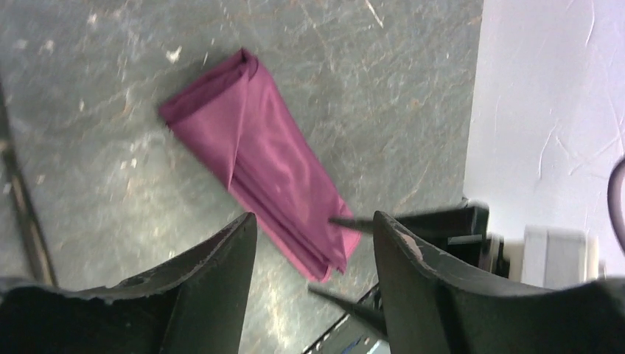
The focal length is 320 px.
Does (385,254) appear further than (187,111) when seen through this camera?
No

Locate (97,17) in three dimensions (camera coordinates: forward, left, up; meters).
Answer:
(0.175, 0.122, 0.089)

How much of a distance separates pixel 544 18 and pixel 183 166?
0.661 m

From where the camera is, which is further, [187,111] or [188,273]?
[187,111]

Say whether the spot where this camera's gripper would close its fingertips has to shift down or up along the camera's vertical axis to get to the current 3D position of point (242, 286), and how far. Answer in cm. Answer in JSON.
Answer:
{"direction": "down", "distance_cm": 2.2}

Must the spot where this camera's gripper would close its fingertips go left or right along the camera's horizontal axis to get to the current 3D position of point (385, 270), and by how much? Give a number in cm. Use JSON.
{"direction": "right", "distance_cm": 2.8}

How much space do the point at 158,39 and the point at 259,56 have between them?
0.079m

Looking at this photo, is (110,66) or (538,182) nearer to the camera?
(110,66)

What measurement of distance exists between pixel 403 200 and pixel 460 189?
0.274 m

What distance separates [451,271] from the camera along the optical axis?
0.079 meters

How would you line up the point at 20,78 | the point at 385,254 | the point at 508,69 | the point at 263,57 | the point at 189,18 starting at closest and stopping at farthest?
the point at 385,254
the point at 20,78
the point at 189,18
the point at 263,57
the point at 508,69

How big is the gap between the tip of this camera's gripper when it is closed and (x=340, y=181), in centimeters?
22.6

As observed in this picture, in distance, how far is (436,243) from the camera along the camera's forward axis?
0.216 m

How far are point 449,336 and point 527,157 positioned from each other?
713 millimetres

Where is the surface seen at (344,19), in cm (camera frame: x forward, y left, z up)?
(32.1, -2.7, 16.0)

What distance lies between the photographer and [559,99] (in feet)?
1.910

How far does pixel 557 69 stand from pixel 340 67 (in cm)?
48.3

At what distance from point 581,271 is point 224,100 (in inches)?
8.30

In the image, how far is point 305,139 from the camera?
31.7 centimetres

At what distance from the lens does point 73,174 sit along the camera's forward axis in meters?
0.183

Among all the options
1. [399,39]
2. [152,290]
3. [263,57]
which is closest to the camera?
[152,290]

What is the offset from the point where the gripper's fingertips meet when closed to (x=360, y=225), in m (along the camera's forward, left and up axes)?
(0.106, -0.036, -0.019)

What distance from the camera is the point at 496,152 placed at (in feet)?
2.245

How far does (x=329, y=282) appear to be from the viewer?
1.321 ft

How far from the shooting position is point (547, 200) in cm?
64.9

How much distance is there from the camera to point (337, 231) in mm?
352

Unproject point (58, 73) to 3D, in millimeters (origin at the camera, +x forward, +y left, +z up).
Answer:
(168, 138, 56)
